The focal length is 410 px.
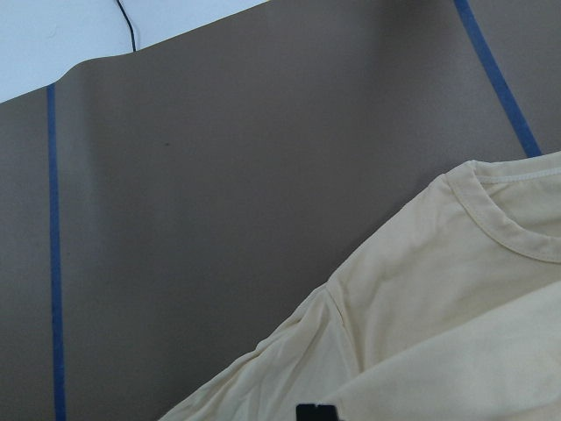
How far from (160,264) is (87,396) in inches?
4.56

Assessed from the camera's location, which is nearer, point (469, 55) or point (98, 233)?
point (469, 55)

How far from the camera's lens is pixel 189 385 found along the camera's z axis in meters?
0.302

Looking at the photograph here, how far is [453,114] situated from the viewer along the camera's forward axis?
31.6 centimetres

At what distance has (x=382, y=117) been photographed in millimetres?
329

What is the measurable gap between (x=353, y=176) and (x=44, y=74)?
0.509 metres

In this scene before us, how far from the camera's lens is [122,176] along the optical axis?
37.2 centimetres

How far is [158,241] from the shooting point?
344 mm

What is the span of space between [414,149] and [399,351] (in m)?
0.150

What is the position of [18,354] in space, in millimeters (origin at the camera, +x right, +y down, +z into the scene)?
(-222, 123, 342)

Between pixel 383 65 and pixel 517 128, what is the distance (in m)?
0.116

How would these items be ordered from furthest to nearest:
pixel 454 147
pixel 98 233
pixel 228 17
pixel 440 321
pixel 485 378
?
pixel 228 17 → pixel 98 233 → pixel 454 147 → pixel 440 321 → pixel 485 378

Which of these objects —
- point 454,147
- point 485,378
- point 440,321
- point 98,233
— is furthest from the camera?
point 98,233

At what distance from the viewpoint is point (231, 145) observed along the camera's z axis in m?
0.355

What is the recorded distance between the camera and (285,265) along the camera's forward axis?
1.023ft

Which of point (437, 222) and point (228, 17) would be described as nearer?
point (437, 222)

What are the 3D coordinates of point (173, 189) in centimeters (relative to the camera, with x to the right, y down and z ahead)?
(-9.4, -1.7, 35.5)

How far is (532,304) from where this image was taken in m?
0.258

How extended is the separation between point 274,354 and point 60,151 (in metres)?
0.288

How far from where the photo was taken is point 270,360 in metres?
0.286

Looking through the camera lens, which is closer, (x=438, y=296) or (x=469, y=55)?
(x=438, y=296)

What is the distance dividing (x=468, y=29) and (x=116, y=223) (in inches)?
13.46

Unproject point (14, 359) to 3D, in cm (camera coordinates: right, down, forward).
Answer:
(-22.6, 12.7, 34.1)
